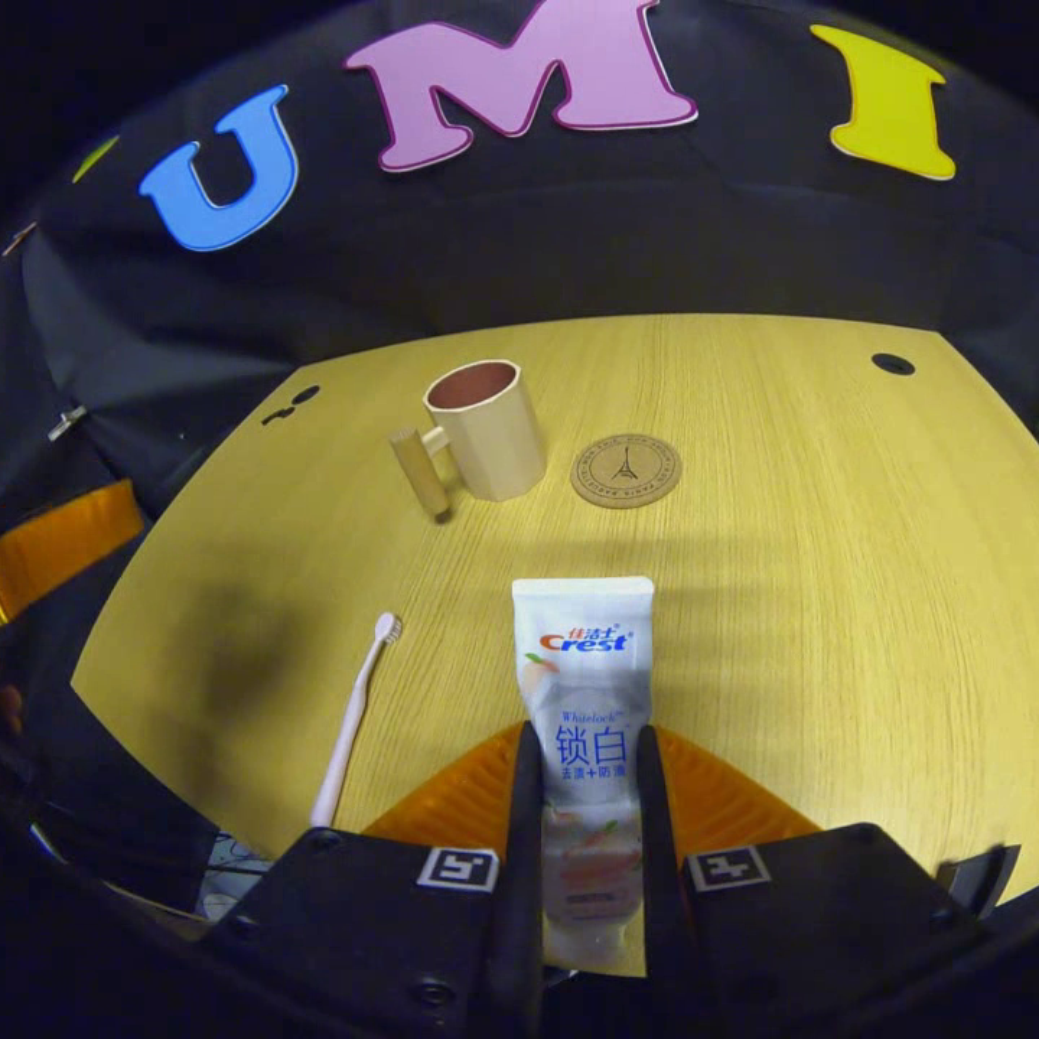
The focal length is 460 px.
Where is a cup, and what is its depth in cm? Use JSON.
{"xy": [485, 429], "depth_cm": 33.4}
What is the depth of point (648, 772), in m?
0.110
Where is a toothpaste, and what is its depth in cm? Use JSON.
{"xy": [583, 693], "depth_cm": 13.2}
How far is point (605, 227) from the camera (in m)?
0.450
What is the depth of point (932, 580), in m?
0.263
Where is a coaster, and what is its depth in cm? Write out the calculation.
Position in the image: (625, 471)
Endpoints: (573, 471), (681, 471)
Size in pixels = 681 − 573 = 108 px
Actual size ≈ 9.3 cm
Distance from the camera = focal length × actual size / size in pixels = 460 × 9.3 / 108 = 39.6 cm
